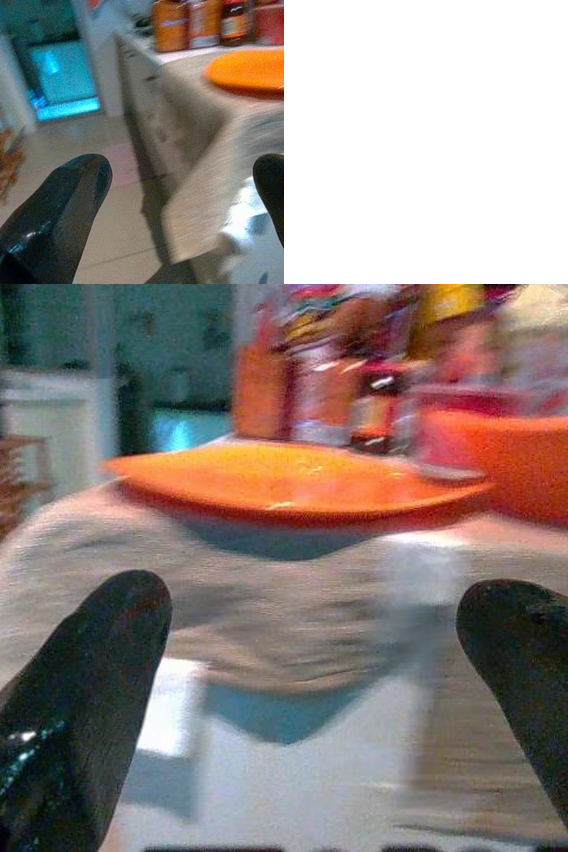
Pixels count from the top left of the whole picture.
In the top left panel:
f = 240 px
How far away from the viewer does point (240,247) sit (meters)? Approximately 0.251 m.
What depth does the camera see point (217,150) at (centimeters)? Approximately 26.3 cm.
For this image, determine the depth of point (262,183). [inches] Approximately 3.6 in.
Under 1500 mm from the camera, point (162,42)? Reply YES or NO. YES.
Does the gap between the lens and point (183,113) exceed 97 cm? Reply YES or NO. NO.
